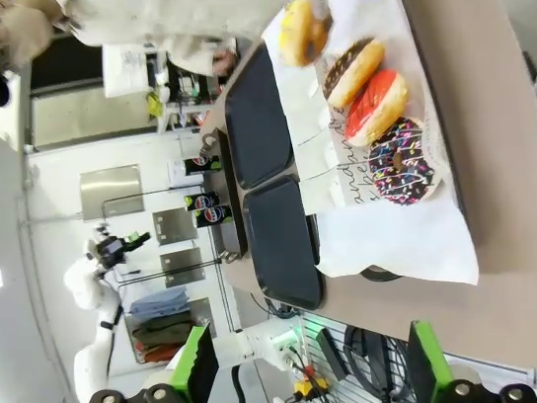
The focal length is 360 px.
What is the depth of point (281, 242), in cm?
75.9
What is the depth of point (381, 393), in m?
0.752
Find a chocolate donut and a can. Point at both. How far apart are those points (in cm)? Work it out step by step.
Chocolate donut: at (402, 172), depth ≈ 34.5 cm
Can: at (202, 200), depth ≈ 105.0 cm
Difference across the image ≈ 39.9 cm
Depth difference = 105.0 - 34.5 = 70.5 cm
Straight-line distance = sqrt(difference across the image^2 + depth difference^2) = sqrt(39.9^2 + 70.5^2) = 81.0 cm
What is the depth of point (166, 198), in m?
3.660
